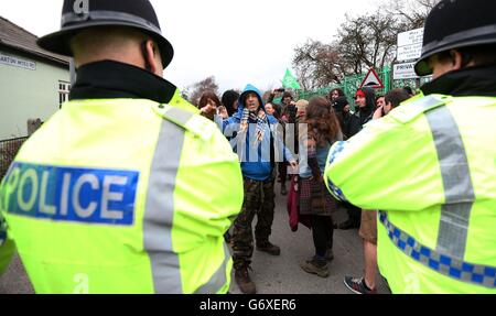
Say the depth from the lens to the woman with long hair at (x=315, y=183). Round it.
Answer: It's 12 feet away.
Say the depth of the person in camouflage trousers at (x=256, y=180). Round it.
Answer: It's 12 feet away.
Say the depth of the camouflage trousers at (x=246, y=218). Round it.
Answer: It's 12 feet away.
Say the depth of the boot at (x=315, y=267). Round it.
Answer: It's 12 feet away.
